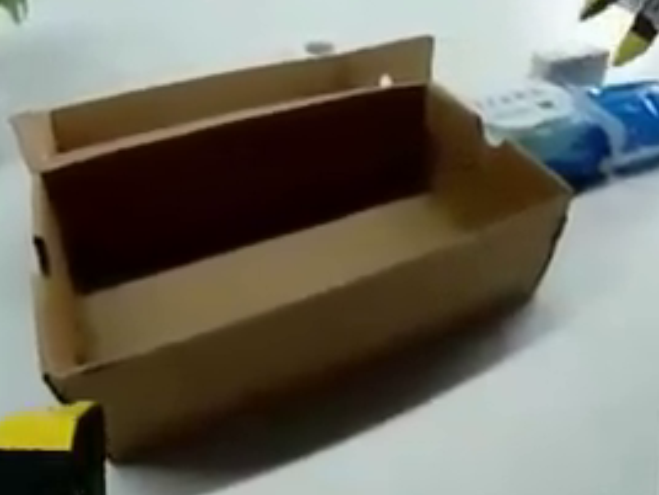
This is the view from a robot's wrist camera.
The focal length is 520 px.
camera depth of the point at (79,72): 583 millimeters
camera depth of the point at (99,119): 425 millimeters
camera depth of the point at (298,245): 375 millimeters
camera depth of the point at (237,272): 355 millimeters
